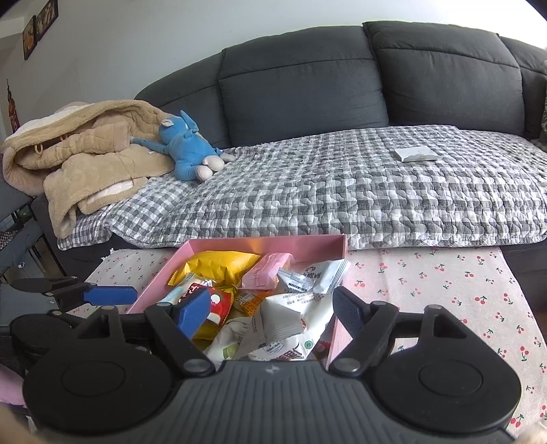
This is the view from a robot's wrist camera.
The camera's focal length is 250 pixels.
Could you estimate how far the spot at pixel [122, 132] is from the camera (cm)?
Around 76 centimetres.

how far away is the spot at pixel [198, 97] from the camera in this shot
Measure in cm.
I'd say 88 centimetres.

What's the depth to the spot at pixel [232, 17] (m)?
I'd estimate 0.84 metres.

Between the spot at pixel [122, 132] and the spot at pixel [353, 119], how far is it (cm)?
Just about 80 centimetres.

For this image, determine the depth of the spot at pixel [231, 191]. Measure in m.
About 0.49 metres.

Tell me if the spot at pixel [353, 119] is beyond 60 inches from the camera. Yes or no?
no

